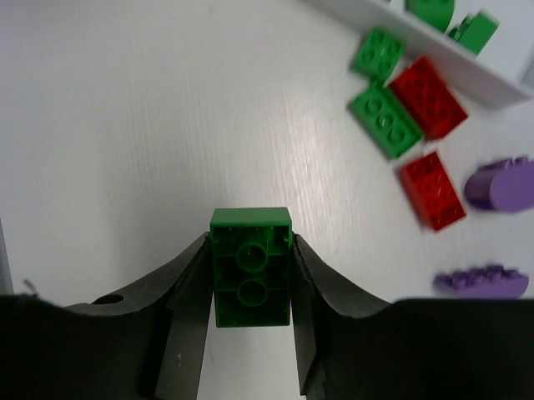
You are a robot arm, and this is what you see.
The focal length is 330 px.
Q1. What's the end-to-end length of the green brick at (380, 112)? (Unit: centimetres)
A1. 6.2 centimetres

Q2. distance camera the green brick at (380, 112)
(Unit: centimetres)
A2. 28.0 centimetres

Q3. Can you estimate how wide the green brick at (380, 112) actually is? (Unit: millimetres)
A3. 35 millimetres

